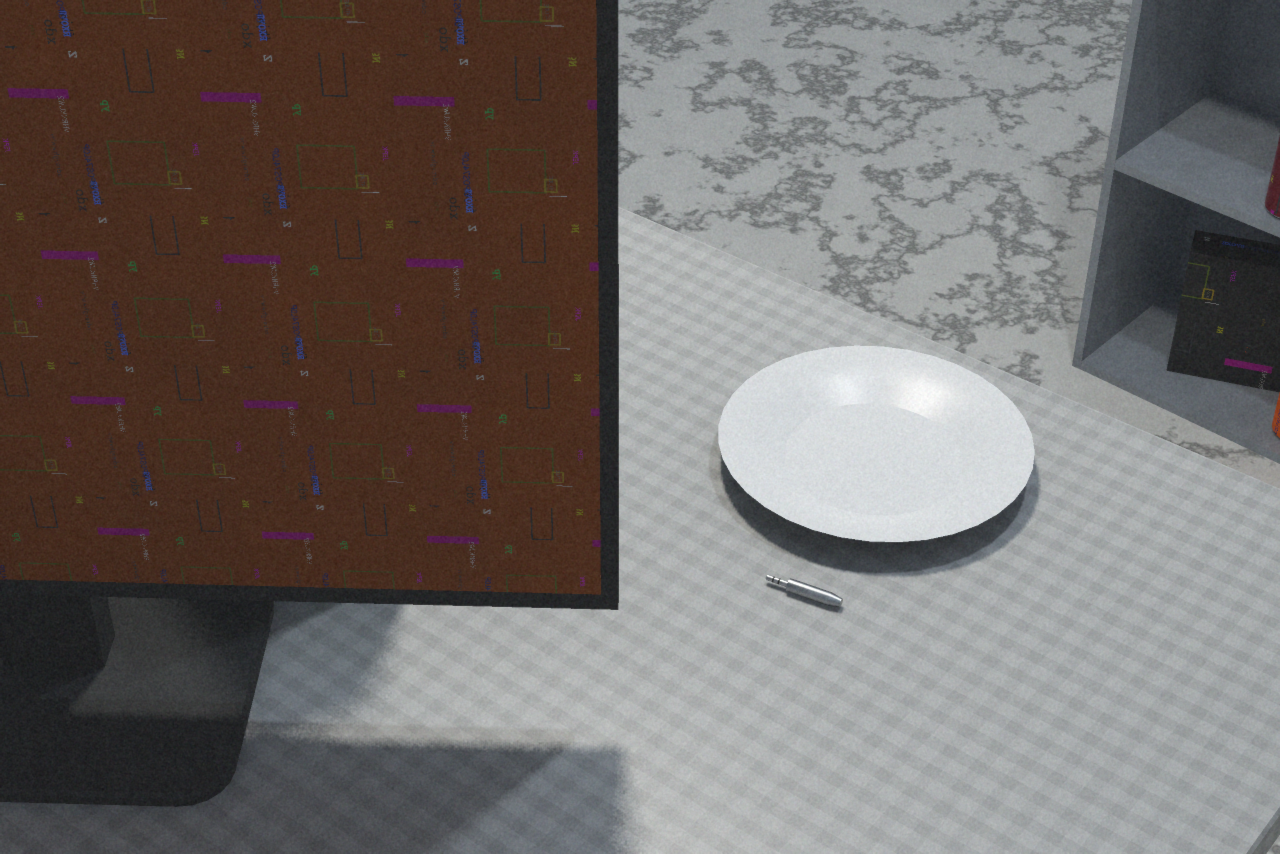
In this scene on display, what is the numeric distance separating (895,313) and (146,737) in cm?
194.4

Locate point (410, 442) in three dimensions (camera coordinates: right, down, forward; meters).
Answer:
(-0.112, 0.008, 1.021)

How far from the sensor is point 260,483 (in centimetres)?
104.0

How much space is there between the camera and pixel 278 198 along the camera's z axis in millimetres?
937

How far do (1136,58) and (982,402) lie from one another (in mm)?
1343

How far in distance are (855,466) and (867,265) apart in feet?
5.742

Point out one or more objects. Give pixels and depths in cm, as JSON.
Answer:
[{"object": "plug", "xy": [808, 591], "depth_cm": 119.3}]

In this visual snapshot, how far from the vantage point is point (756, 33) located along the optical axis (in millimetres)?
3563

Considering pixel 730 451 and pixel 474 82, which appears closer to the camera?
pixel 474 82

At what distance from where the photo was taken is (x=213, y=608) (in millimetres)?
1175

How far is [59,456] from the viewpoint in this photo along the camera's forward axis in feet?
3.391

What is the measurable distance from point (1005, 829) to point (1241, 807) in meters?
0.125

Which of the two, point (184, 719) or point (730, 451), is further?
point (730, 451)

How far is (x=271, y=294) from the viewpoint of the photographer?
96.9 cm

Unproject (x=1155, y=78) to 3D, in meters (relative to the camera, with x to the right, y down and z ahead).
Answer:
(0.640, -0.433, 2.598)

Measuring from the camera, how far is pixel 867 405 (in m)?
1.335

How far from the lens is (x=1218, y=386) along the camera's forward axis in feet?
9.065

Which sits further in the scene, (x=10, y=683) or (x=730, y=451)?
(x=730, y=451)
